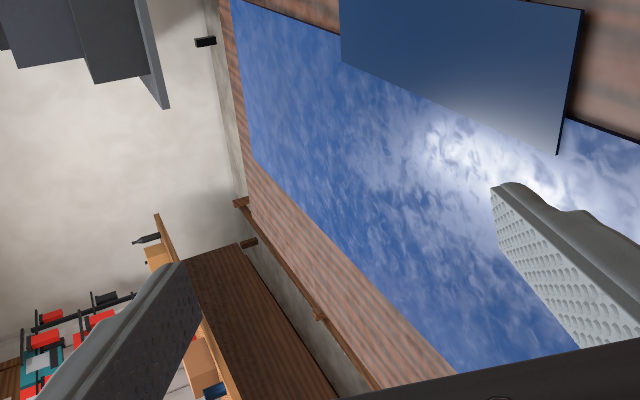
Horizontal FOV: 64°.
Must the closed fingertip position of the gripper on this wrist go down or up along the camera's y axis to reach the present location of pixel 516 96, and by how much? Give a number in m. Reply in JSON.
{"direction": "up", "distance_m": 0.129}

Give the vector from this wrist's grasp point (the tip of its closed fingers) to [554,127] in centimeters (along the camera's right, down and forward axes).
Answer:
(22.5, -9.2, 32.4)

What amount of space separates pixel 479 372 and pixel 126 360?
9.7 cm

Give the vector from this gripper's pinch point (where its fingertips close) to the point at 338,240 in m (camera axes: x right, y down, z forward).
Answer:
(0.034, 0.069, 0.944)

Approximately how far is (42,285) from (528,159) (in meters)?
5.55

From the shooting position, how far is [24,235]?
190.87 inches

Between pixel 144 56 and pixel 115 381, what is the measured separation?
131.55 inches

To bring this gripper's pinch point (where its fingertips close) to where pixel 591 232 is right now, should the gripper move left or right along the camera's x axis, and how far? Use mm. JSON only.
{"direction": "right", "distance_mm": 58}

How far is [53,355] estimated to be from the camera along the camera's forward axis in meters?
4.38

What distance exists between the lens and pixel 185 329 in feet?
0.57

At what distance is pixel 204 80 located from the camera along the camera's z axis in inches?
196.33

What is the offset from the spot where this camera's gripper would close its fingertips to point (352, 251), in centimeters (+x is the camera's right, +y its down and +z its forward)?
(6.1, 8.8, 89.0)

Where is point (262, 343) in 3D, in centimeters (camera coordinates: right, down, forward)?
(-46.7, 116.4, 417.1)

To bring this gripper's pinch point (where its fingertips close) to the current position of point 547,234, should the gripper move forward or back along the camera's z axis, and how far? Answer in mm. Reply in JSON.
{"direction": "back", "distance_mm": 54}

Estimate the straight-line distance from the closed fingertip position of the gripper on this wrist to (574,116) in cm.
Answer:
40.9

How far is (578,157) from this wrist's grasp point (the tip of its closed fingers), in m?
0.40

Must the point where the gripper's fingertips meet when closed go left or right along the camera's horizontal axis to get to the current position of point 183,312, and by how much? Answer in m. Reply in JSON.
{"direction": "left", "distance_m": 0.053}

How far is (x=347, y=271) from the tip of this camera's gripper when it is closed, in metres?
0.98

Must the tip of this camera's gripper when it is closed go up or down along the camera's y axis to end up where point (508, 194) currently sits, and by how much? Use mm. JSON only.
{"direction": "up", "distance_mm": 22}

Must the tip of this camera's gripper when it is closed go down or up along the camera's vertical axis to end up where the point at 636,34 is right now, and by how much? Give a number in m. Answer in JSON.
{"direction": "up", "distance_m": 0.156}
